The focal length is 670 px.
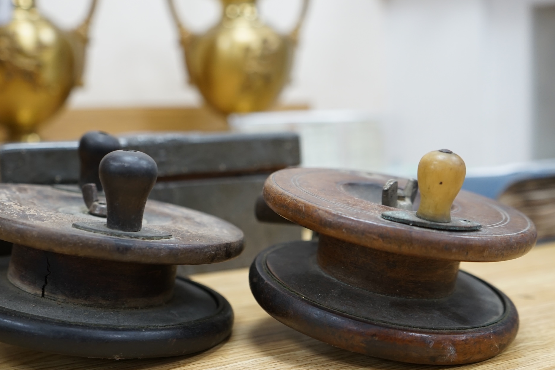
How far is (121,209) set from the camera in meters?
0.45

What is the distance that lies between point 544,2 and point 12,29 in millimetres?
1111

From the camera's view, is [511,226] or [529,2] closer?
[511,226]

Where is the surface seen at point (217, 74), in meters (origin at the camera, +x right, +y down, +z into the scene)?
(-0.11, -0.20, 1.21)

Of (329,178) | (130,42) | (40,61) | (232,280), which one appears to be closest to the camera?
(329,178)

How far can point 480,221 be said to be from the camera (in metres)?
0.49

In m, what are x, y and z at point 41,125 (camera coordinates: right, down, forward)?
(-0.40, -0.10, 1.13)

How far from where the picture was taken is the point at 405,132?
176 centimetres

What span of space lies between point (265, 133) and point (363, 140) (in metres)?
0.75

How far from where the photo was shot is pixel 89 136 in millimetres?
560

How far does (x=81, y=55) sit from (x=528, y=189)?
74cm

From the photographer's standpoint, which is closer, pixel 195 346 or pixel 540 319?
pixel 195 346

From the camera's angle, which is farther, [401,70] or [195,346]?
[401,70]

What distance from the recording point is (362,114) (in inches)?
64.1

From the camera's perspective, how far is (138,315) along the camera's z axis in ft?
1.53

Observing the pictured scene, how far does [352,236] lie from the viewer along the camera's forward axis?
1.41ft

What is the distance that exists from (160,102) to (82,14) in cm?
25

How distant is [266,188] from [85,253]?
0.14m

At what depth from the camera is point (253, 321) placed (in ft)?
1.94

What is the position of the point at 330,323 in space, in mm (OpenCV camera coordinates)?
(36, 94, 458)

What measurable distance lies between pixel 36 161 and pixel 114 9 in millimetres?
793

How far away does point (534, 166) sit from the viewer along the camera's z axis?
110cm

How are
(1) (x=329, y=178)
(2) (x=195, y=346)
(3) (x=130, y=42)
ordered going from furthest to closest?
(3) (x=130, y=42), (1) (x=329, y=178), (2) (x=195, y=346)
